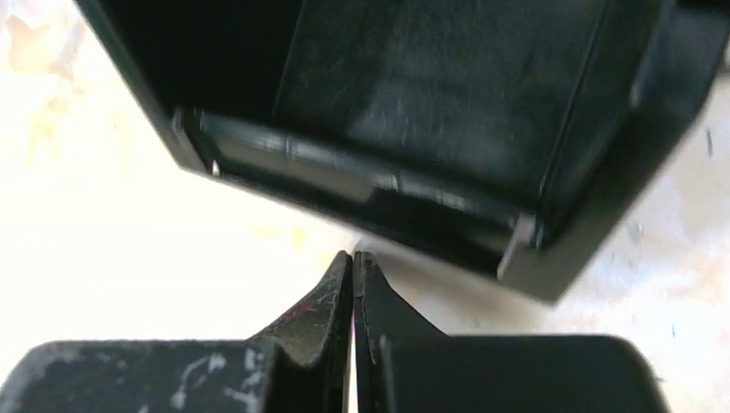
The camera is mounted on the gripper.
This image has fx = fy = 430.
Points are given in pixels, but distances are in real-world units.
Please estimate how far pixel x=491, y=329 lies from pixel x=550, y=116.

70mm

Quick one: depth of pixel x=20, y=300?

213mm

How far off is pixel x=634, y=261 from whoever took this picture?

126mm

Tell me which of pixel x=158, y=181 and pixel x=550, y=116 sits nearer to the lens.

Pixel x=550, y=116

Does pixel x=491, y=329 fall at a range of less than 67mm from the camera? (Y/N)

N

